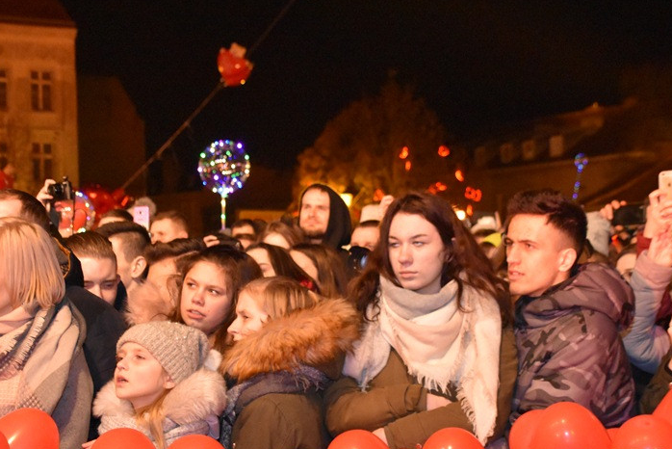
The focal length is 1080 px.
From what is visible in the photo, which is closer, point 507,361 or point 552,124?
point 507,361

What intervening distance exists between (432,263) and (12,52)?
41430 mm

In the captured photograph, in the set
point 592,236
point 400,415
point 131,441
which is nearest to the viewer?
point 131,441

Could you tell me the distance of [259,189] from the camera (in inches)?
1991

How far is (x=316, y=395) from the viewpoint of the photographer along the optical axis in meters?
4.24

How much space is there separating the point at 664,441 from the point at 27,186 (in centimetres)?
3864

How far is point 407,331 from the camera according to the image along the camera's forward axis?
13.9 feet

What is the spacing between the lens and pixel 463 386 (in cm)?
409

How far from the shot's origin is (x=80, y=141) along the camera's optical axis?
47.9m

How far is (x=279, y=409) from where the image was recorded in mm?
3980

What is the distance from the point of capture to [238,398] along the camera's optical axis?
4.10m

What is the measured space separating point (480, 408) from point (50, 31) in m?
42.0

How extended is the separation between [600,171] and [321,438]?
41.7 metres

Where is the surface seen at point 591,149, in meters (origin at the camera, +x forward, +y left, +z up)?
(45.68, -10.93, 3.20)

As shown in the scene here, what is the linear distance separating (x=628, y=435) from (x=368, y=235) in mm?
4890

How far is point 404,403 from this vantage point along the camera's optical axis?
13.5 feet

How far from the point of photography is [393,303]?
429 cm

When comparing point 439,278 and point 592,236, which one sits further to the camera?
point 592,236

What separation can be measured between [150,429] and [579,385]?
1.63 meters

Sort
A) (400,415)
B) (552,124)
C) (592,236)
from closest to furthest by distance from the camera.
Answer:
(400,415) < (592,236) < (552,124)

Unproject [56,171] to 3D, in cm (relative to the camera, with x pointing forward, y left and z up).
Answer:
(4330, 1104, 206)

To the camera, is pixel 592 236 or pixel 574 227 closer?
pixel 574 227

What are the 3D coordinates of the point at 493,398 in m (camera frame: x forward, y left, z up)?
(4.02, -0.59, -0.66)
